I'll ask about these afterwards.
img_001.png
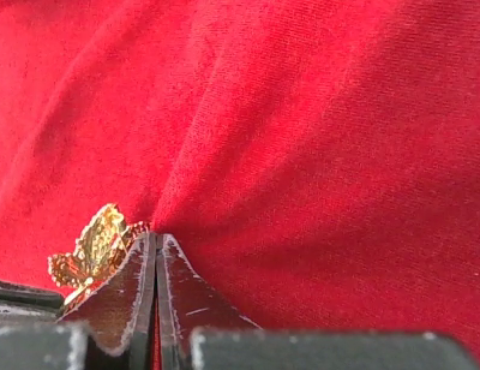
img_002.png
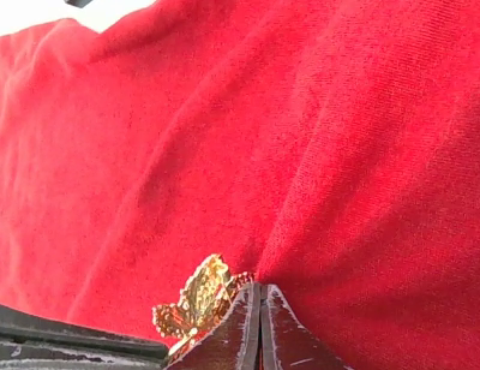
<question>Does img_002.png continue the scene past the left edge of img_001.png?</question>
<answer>Yes.</answer>
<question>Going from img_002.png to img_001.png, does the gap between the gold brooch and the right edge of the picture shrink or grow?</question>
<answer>Grow.</answer>
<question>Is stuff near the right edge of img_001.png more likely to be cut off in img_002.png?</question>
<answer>Yes.</answer>
